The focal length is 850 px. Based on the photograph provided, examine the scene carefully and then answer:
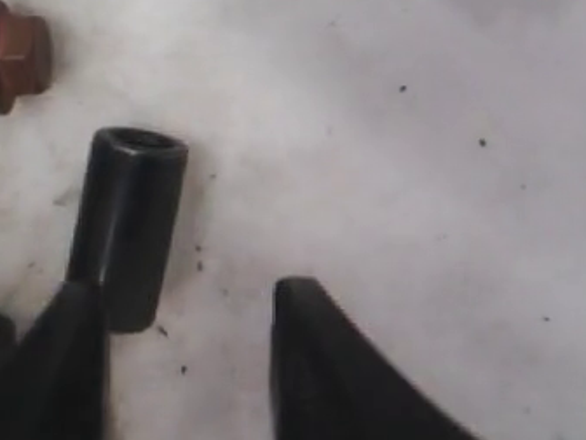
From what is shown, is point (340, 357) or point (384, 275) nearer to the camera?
point (340, 357)

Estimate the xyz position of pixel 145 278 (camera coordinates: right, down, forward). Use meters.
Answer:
(-0.027, 0.011, 0.157)

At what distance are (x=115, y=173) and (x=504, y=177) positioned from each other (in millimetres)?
77

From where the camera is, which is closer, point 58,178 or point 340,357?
point 340,357

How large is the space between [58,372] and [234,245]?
83 millimetres

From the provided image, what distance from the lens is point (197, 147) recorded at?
0.164 m

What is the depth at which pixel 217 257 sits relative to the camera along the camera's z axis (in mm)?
171

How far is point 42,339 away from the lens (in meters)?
0.096

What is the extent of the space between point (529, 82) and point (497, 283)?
0.040m

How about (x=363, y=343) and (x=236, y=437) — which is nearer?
(x=363, y=343)

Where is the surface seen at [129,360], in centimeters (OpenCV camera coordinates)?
(-3.3, 2.8, 17.4)

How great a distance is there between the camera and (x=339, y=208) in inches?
6.75

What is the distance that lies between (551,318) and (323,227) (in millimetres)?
50

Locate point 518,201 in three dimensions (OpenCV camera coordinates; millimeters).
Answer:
(44, -4, 176)

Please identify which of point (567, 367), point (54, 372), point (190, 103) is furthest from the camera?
point (567, 367)

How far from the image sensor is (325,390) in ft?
0.307

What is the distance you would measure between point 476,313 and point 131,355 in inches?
2.74

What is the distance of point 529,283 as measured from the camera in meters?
0.181

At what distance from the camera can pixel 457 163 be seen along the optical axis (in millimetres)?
172

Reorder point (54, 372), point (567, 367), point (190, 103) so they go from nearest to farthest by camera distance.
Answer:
point (54, 372) → point (190, 103) → point (567, 367)

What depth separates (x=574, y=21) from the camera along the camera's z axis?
16.8 cm

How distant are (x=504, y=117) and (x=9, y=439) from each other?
0.398ft

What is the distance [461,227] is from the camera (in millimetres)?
176
